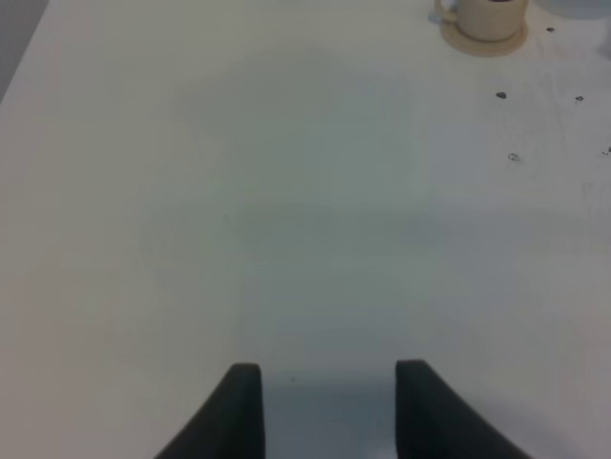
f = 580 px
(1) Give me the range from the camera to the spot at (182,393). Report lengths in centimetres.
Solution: Approx. 34 centimetres
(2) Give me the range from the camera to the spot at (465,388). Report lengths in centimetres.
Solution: Approx. 34 centimetres
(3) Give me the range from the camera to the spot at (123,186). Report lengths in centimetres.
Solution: Approx. 42 centimetres
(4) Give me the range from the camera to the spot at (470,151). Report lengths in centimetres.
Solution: Approx. 43 centimetres
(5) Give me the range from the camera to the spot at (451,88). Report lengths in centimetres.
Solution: Approx. 47 centimetres
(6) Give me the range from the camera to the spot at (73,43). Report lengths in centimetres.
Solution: Approx. 50 centimetres
